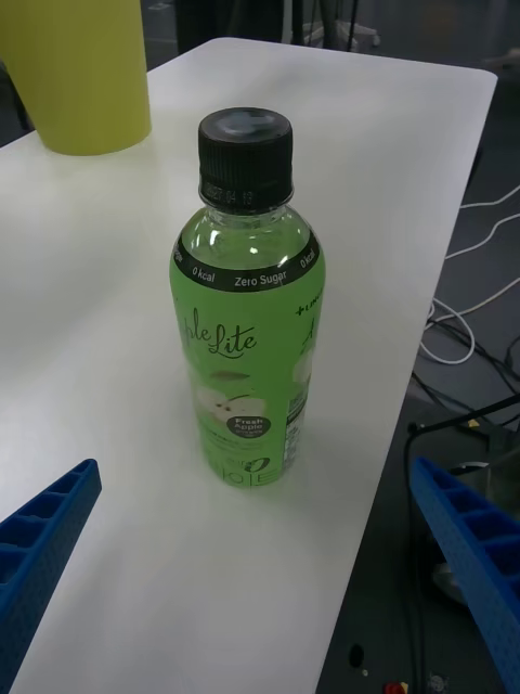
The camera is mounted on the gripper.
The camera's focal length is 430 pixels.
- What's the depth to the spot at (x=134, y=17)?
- 503 mm from the camera.
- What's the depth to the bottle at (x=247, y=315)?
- 151 mm from the camera.
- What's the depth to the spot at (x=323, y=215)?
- 473 mm from the camera.
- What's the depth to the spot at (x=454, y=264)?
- 1633 mm from the camera.
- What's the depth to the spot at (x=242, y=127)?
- 129 mm from the camera.
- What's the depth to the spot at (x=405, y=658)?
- 641 mm from the camera.
